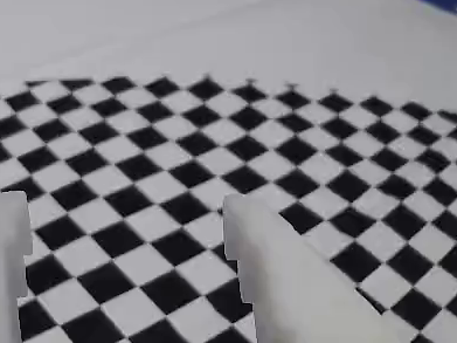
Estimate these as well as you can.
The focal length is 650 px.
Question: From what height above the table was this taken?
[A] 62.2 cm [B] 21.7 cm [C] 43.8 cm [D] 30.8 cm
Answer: B

